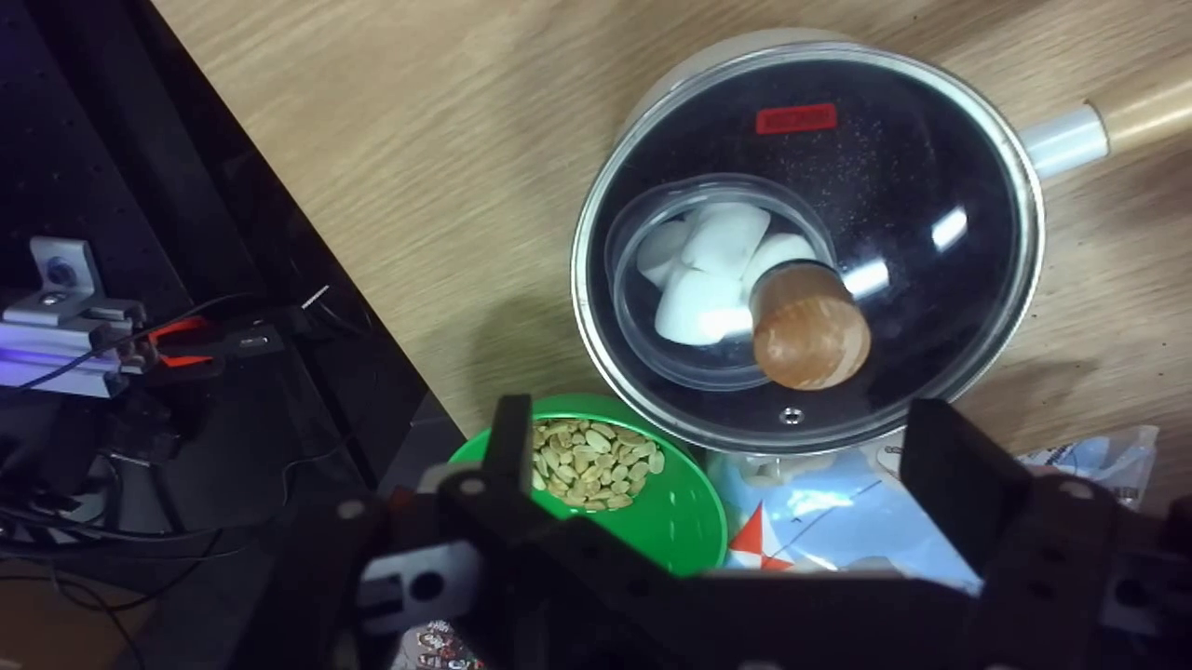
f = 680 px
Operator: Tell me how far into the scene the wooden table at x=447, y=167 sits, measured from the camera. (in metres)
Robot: Roughly 0.337 m.
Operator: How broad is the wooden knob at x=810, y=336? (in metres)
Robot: Roughly 0.032 m.
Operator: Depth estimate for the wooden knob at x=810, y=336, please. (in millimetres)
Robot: Roughly 203 mm.
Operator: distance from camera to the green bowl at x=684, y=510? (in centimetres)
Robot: Roughly 37.1 cm.
